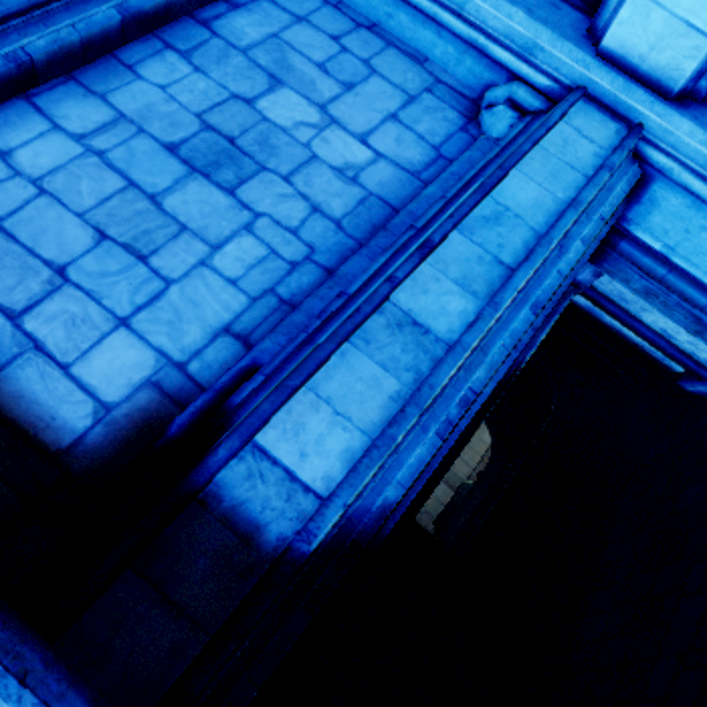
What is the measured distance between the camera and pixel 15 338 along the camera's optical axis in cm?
298

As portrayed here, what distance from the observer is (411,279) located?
10.6ft

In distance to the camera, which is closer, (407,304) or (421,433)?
(421,433)

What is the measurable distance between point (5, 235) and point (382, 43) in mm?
3024

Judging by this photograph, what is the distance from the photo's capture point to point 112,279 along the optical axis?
3274 millimetres

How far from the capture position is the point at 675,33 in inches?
160

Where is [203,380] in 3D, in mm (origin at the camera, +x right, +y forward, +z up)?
(-724, 3096, -135)

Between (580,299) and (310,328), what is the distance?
19.6 ft

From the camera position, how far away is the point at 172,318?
3231 mm

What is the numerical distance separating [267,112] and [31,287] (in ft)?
6.19

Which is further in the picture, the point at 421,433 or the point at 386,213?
the point at 386,213

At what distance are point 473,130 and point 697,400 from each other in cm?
503

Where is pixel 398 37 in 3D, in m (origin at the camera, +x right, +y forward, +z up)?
(0.34, 4.91, 2.35)

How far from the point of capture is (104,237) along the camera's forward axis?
11.1ft

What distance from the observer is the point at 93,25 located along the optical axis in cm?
390

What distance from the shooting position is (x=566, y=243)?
3827 mm

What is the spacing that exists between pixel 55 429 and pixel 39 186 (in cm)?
142

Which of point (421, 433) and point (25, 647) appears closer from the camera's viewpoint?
point (25, 647)

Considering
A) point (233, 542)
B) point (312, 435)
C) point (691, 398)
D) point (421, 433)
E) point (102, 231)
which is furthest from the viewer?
point (691, 398)

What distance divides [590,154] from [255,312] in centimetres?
237

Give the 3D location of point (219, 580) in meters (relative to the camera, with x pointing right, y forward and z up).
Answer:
(-0.48, 2.29, -0.82)

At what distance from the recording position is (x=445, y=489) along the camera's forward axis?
1993 centimetres

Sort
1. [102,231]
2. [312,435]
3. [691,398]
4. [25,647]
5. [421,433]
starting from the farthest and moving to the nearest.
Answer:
[691,398] → [102,231] → [421,433] → [312,435] → [25,647]
